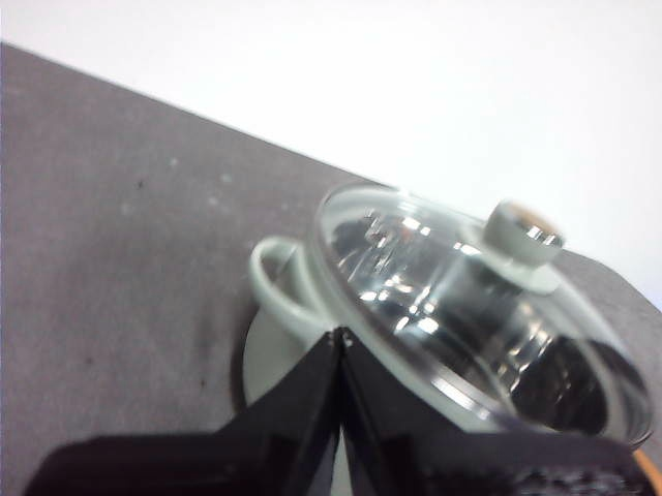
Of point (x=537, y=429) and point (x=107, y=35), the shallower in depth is point (x=537, y=429).
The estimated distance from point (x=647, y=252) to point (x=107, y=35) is 120.2 cm.
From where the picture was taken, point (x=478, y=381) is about 36.4 cm away.
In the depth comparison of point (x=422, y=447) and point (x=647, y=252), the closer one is point (x=422, y=447).
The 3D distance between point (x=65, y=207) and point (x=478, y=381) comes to 37.5 cm.
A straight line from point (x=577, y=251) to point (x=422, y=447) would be 116.7 cm long.
